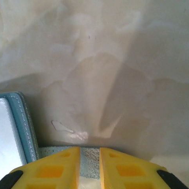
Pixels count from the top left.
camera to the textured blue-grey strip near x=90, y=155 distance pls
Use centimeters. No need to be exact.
10
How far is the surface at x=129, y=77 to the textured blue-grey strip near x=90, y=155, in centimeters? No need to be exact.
5
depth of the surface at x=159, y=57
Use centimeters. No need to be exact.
7
